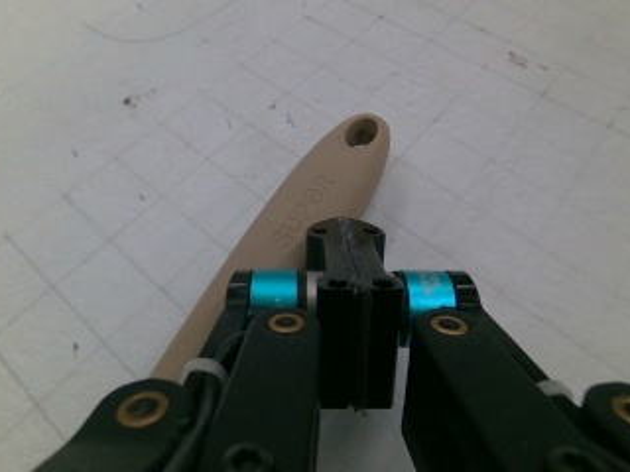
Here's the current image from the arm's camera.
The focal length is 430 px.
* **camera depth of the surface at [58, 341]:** 10.8 centimeters.
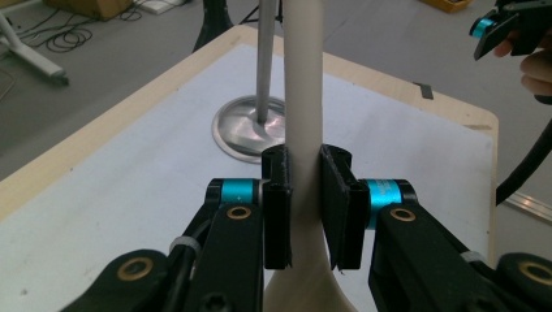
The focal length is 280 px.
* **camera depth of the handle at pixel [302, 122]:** 9.7 centimeters.
